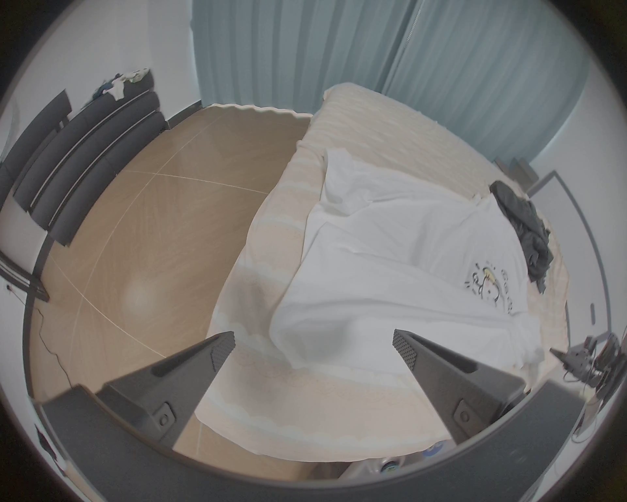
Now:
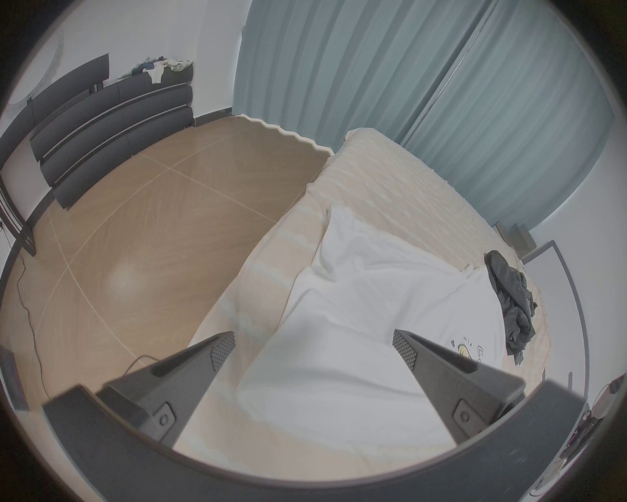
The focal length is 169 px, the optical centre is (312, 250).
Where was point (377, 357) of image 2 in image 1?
[408, 280]
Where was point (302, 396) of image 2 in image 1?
[341, 331]
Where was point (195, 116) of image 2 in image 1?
[167, 118]
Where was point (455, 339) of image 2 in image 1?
[479, 262]
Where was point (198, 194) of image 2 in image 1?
[191, 189]
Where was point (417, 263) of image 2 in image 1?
[424, 193]
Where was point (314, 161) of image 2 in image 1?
[298, 129]
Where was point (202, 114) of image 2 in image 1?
[173, 115]
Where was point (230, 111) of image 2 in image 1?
[200, 104]
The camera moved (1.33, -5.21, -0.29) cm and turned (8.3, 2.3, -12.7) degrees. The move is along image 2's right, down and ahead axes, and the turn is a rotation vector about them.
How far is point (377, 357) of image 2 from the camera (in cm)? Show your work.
Same point in image 1: (408, 280)
Lens distortion: too large to triangulate
Estimated depth ~ 19.6 cm
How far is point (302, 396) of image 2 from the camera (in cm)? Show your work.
Same point in image 1: (341, 331)
Lens distortion: too large to triangulate
Estimated depth ~ 14.9 cm
